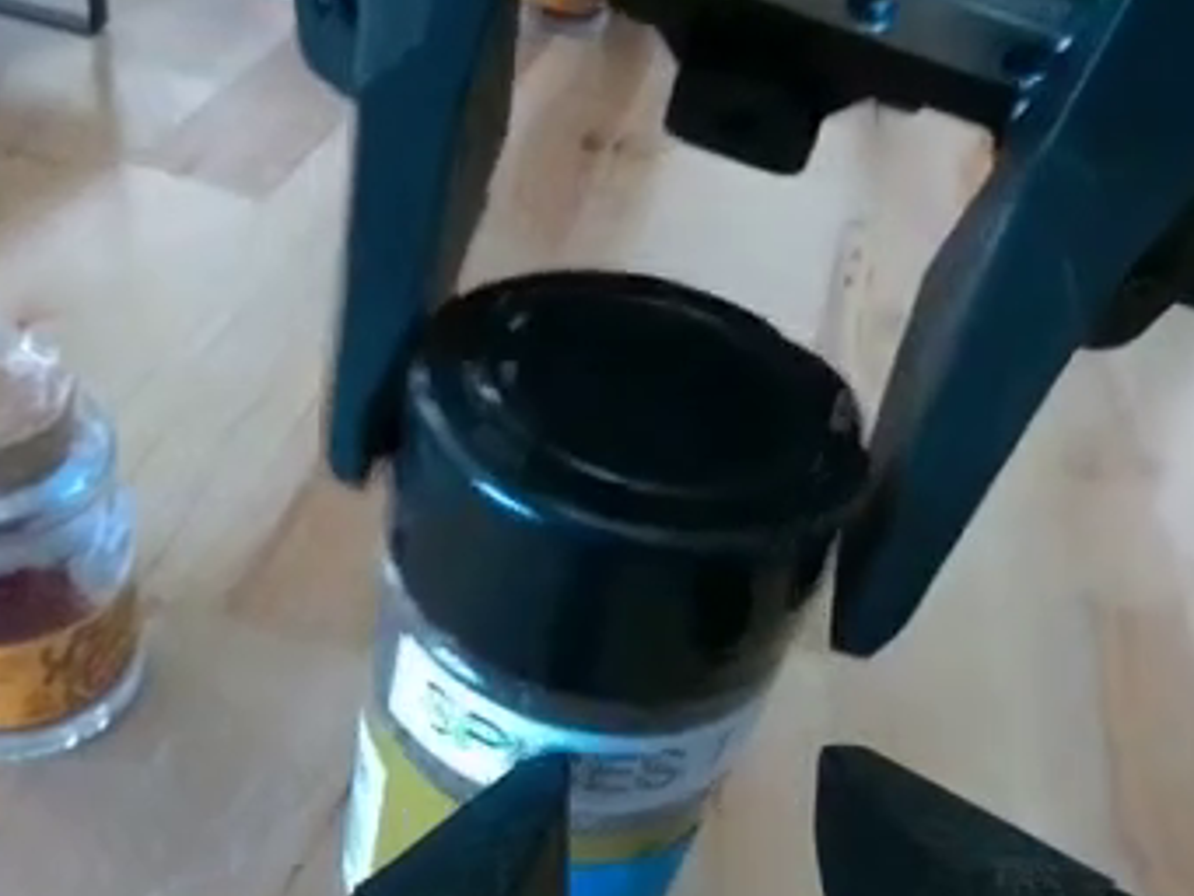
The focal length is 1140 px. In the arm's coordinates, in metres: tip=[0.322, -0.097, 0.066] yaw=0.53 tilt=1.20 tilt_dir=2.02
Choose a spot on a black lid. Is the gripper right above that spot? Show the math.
Black lid: pixel (628, 470)
Spot straight below the gripper: (683, 804)
Gap right in the picture ~ -0.011 m
Gap up in the picture ~ 0.010 m
Picture right, in the arm's axes = (cos(yaw), sin(yaw)) = (cos(0.53), sin(0.53)) = (0.863, 0.506)
Picture up, in the arm's axes = (-sin(yaw), cos(yaw)) = (-0.506, 0.863)
Move = gap right * picture right + gap up * picture up = -0.011 * (0.863, 0.506) + 0.010 * (-0.506, 0.863) = (-0.015, 0.003) m
New position = tip + move = (0.322, -0.097) + (-0.015, 0.003) = (0.307, -0.094) m
Distance to move = sqrt((-0.015)**2 + 0.003**2) = 0.015 m
Lined up (within 0.02 m)? 0.015 < 0.02, so yes
